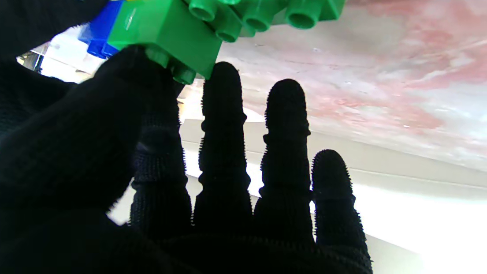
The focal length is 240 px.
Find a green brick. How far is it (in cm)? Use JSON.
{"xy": [156, 24], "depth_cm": 8.4}
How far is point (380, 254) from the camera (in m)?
0.318
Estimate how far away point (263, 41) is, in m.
0.150
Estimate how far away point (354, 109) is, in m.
0.223
